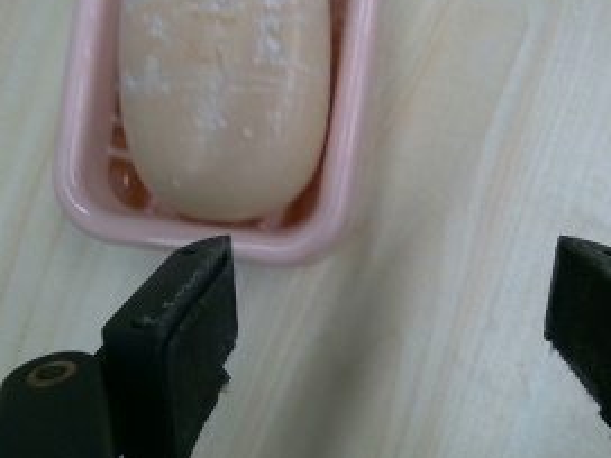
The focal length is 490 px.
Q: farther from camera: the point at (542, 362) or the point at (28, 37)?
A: The point at (28, 37).
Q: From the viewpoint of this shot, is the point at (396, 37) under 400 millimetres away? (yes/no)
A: Yes.
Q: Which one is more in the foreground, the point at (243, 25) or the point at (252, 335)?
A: The point at (243, 25).
